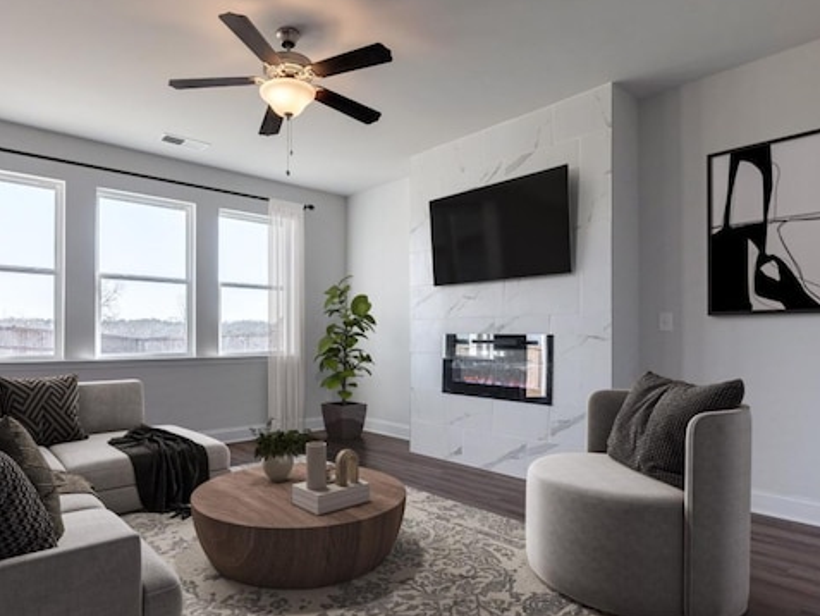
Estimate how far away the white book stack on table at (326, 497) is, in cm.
243.9
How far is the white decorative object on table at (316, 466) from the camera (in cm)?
249.2
